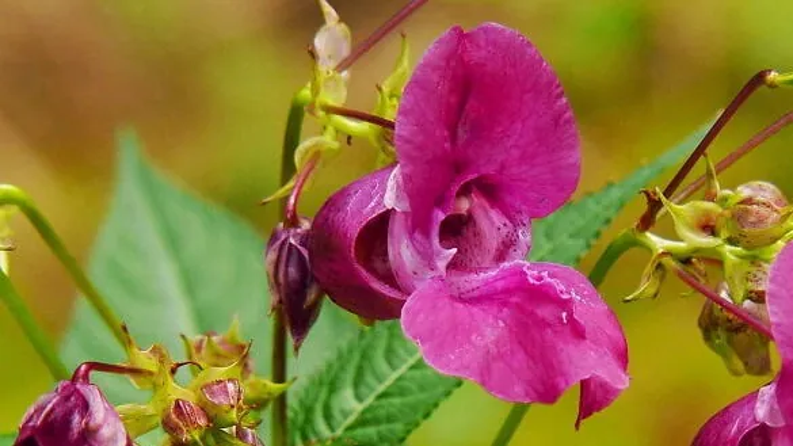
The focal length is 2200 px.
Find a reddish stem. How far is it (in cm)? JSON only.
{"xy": [704, 145], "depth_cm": 21.6}
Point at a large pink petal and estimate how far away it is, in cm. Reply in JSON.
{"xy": [522, 332], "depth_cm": 20.4}
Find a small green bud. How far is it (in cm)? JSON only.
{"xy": [736, 338], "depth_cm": 22.6}
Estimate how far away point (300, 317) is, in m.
0.224
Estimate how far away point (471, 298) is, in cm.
21.0
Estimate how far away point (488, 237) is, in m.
0.223
